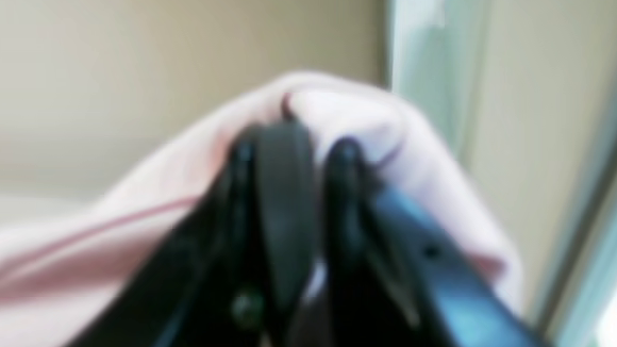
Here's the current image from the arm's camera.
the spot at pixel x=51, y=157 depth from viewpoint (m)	0.582
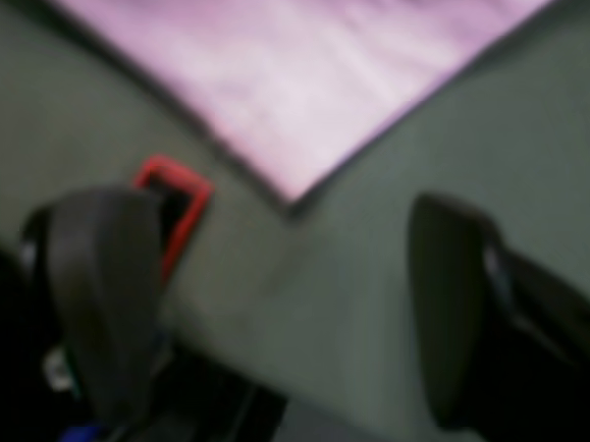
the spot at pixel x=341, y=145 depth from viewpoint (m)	0.135
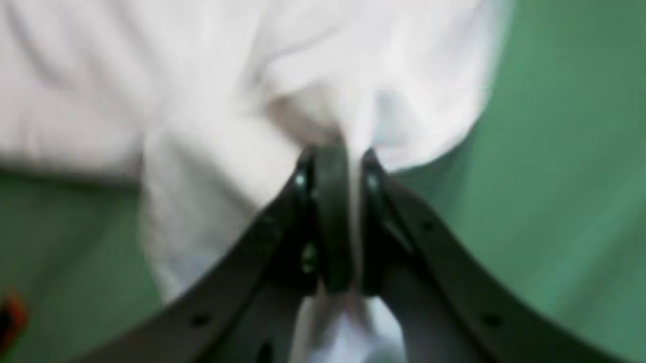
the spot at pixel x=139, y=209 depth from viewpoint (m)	0.222
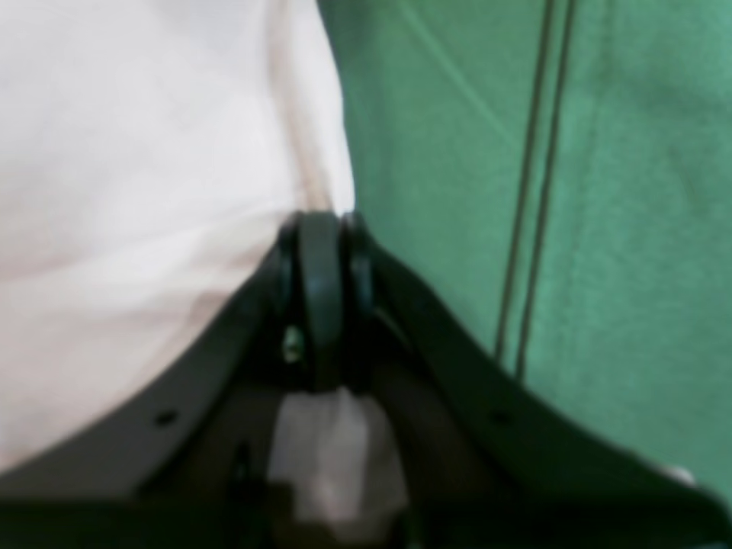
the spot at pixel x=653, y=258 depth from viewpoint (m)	0.112
